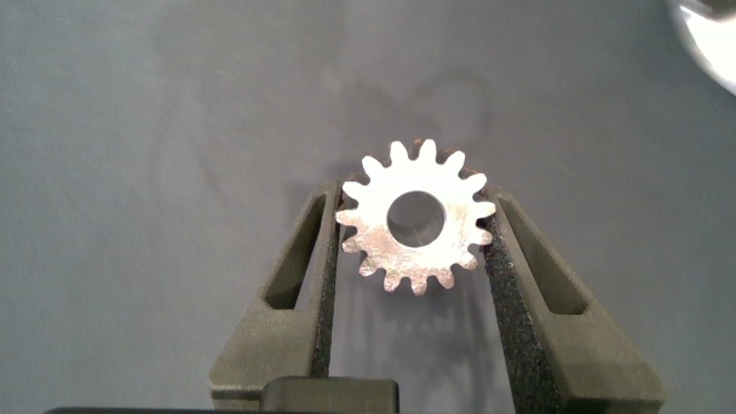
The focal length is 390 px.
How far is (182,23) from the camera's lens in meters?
0.180

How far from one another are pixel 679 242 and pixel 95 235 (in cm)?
29.4

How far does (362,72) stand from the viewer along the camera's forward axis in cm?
18.6

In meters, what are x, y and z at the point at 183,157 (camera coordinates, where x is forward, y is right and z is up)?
(0.184, -0.086, 0.023)

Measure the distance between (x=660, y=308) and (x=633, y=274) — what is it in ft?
0.082

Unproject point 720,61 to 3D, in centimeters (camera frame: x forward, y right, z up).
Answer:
(18.7, 17.3, 7.1)

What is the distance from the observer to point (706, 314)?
0.680 ft

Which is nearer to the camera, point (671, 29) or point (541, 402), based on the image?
point (541, 402)

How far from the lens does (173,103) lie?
182mm

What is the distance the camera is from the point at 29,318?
0.613ft

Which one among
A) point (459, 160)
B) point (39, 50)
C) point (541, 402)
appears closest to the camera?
point (541, 402)

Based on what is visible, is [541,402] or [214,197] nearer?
[541,402]

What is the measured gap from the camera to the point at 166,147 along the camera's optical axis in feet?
0.602

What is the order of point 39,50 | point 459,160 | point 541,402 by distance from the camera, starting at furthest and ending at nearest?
point 39,50 > point 459,160 > point 541,402

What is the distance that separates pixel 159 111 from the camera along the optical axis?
182 millimetres

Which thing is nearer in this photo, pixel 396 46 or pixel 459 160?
pixel 459 160

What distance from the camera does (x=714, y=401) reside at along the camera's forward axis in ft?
0.693

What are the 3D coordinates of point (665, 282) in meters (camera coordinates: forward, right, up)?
(0.204, 0.158, -0.040)

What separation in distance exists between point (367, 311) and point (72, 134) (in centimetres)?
16.1

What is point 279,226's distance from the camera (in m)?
0.189

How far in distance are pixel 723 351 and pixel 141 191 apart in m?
0.313

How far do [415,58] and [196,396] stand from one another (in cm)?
19.6

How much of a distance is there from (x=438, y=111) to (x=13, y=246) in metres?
0.209
